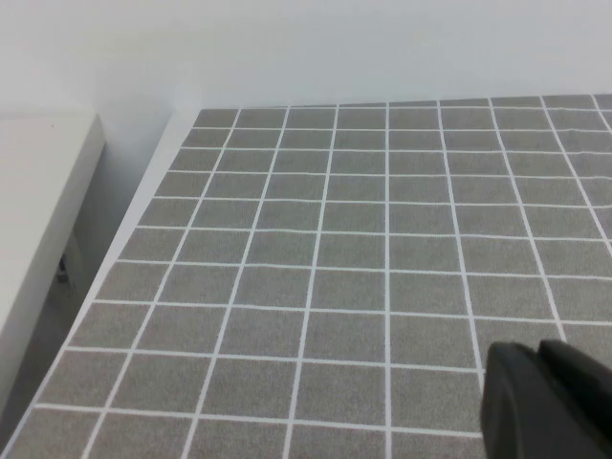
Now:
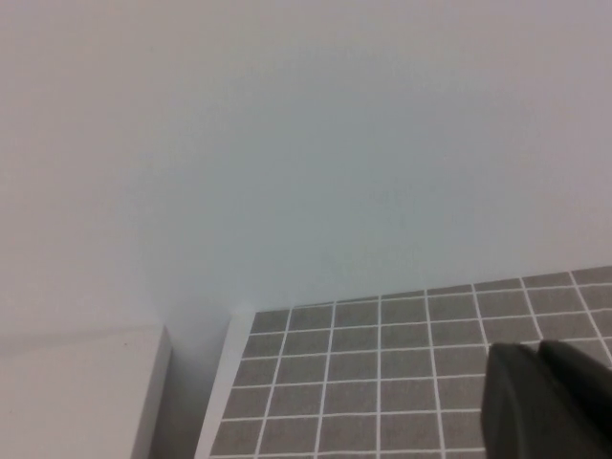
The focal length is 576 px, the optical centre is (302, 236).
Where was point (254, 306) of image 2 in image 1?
[200, 101]
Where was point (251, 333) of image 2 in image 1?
[194, 127]
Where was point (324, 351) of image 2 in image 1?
[270, 153]
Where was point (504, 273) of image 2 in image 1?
[473, 92]
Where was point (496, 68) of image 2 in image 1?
out of view
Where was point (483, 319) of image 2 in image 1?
[444, 133]
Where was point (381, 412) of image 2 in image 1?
[325, 203]
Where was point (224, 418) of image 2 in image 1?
[155, 197]
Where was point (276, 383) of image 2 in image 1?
[216, 172]
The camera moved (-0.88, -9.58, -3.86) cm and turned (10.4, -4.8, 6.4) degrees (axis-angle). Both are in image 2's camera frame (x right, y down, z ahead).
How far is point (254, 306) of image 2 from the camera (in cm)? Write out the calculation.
In image 1: (200, 101)
Lens distortion: small
Without the rotation = (200, 101) rotated by (-10.4, 4.8, -6.4) degrees = (243, 218)
Parallax in y = 218 - 306 = -88 px
Pixels from centre = 218 - 236 = -18 px
Depth = (focal length * move down - pixels from centre * move ahead) / parallax = (576 * (-9.58) - (-18) * (-3.86)) / (-88) = (-5518.08 - 69.48) / (-88) = -5587.56 / (-88) = 63.5 cm
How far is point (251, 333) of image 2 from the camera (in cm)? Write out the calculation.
In image 1: (194, 127)
Lens distortion: small
Without the rotation = (194, 127) rotated by (-10.4, 4.8, -6.4) degrees = (239, 243)
Parallax in y = 243 - 333 = -90 px
Pixels from centre = 243 - 236 = 7 px
Depth = (focal length * move down - pixels from centre * move ahead) / parallax = (576 * (-9.58) - 7 * (-3.86)) / (-90) = (-5518.08 - (-27.02)) / (-90) = -5491.06 / (-90) = 61.0 cm
